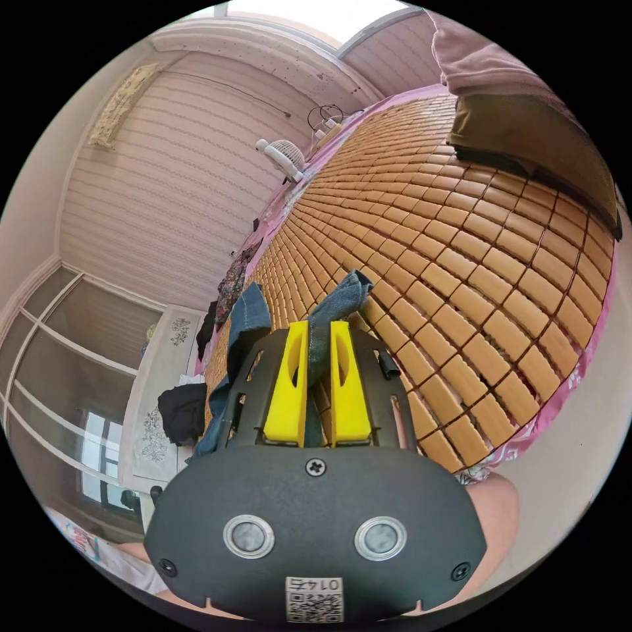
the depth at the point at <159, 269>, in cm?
145.5
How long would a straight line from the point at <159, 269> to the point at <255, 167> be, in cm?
138.8
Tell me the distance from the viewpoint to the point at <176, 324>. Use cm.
158.7
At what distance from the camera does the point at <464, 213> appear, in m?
0.132
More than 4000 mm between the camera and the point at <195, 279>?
no
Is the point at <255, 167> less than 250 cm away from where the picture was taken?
yes
